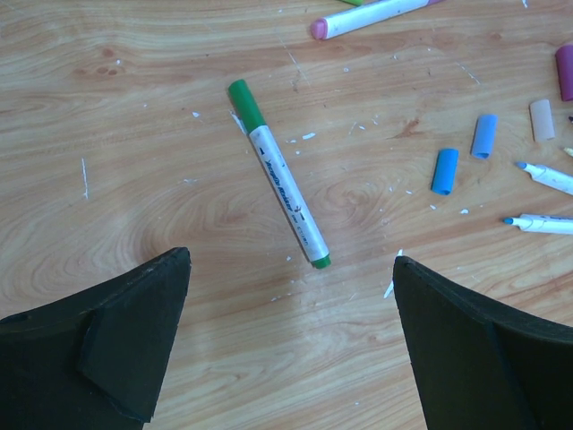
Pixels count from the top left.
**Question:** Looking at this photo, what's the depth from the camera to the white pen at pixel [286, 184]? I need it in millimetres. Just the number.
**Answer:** 208

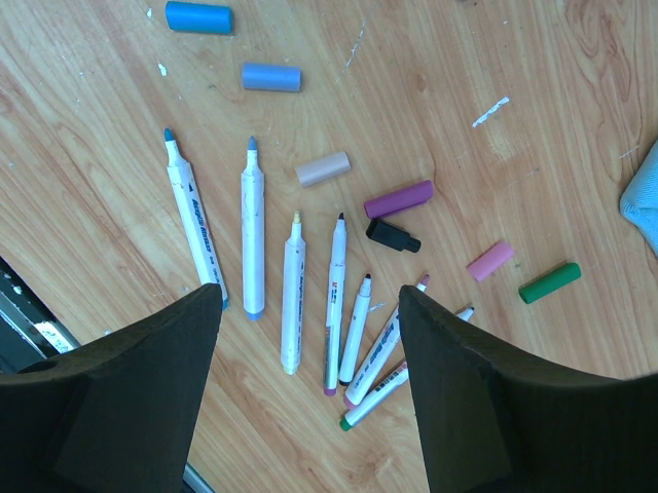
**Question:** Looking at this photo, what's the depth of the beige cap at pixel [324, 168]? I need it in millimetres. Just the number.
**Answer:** 227

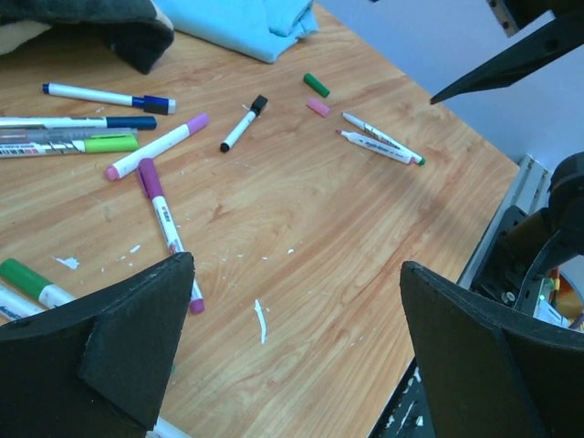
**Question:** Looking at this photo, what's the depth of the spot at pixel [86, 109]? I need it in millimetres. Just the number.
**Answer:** 320

